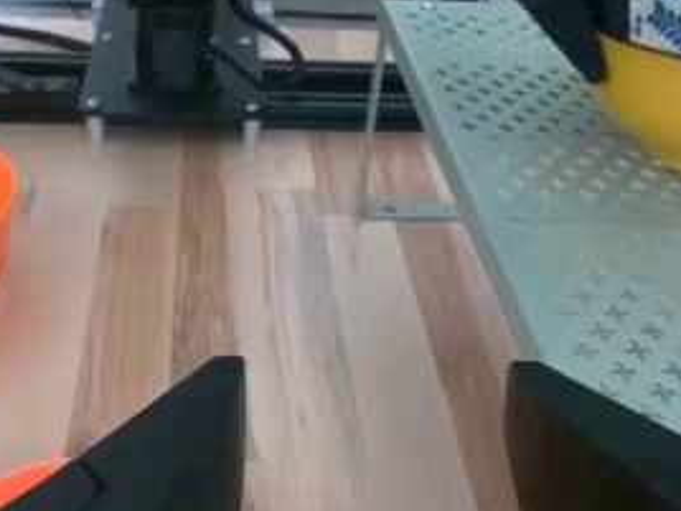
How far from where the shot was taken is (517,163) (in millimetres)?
314

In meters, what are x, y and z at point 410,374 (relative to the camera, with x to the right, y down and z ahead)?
(0.034, 0.059, 0.411)

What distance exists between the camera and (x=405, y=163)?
56.6cm

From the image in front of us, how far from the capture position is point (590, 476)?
82 mm

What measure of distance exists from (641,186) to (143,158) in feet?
1.094

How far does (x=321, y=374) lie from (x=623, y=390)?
20.0cm

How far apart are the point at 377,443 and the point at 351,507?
0.037 m

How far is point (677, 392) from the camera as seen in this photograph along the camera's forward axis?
226 millimetres

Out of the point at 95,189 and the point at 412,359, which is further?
the point at 95,189

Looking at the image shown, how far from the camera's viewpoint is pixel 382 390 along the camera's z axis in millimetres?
399

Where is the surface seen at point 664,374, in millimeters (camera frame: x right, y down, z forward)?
(89, 33, 231)

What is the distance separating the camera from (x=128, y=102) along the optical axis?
1.785 feet

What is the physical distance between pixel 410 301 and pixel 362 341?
45 millimetres

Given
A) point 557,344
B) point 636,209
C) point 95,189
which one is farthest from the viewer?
point 95,189

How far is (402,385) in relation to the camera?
0.404 m

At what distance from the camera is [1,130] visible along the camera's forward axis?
0.549 m

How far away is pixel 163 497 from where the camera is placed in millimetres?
68

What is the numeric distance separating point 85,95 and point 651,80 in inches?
15.08

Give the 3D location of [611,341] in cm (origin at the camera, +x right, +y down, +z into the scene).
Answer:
(7.8, 2.5, 24.0)

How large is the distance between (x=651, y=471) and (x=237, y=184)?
465 mm

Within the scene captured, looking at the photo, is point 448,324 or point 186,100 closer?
point 448,324

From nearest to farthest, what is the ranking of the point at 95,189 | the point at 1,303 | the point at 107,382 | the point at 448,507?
the point at 448,507 < the point at 107,382 < the point at 1,303 < the point at 95,189

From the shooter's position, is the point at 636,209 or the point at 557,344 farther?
the point at 636,209
